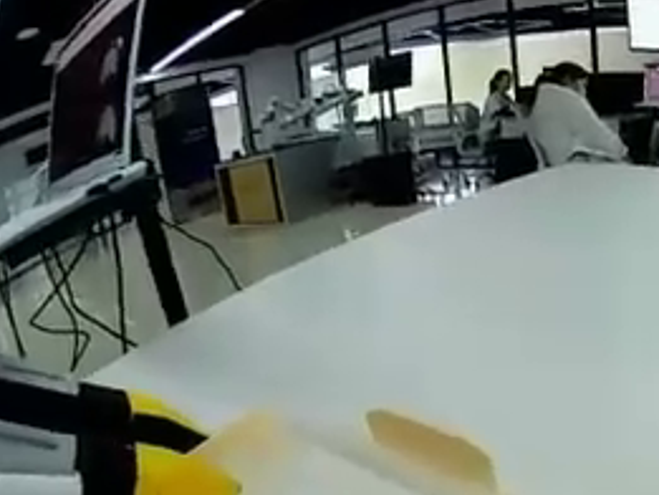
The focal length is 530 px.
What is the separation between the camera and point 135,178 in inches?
20.86

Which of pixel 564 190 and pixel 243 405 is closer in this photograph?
pixel 243 405

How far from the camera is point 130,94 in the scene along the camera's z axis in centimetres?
51.2

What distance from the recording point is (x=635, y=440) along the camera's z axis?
182mm

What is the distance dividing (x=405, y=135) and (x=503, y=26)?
1.660m

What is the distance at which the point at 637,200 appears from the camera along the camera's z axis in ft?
2.036

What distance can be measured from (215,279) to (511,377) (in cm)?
345.3

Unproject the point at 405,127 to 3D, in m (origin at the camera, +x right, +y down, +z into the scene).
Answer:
(0.698, -1.226, 5.290)

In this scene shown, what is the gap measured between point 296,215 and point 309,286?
4412 millimetres

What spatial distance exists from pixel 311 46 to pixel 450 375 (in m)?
6.578

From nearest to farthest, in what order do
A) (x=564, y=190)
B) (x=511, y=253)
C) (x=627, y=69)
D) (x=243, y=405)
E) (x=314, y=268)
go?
(x=243, y=405)
(x=511, y=253)
(x=314, y=268)
(x=564, y=190)
(x=627, y=69)

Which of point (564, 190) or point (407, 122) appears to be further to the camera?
point (407, 122)

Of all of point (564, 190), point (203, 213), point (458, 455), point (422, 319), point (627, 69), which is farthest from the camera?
point (203, 213)

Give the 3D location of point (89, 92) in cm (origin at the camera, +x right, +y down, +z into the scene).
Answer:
(-30.8, -20.6, 60.1)

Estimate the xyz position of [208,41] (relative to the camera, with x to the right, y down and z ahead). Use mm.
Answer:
(-1585, -2503, 6000)

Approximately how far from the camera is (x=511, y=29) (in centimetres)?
520.4

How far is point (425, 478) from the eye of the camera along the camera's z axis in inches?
7.40

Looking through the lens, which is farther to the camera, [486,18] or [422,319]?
[486,18]

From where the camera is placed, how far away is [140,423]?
0.204 meters

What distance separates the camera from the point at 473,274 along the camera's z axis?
429 millimetres

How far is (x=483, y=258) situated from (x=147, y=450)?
0.365 meters

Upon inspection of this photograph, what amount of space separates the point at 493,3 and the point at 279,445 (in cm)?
601.2

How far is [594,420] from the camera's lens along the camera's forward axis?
20.3 cm
